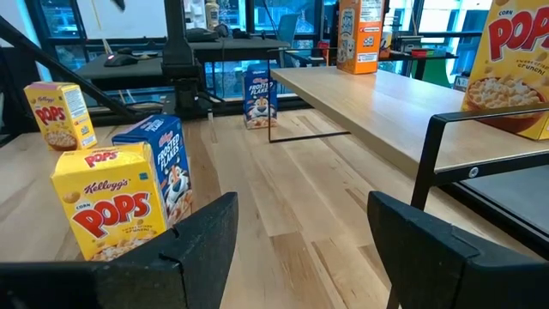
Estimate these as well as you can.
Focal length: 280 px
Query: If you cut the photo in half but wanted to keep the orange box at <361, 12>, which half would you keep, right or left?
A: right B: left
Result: A
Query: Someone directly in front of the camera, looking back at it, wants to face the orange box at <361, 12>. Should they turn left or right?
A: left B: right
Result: A
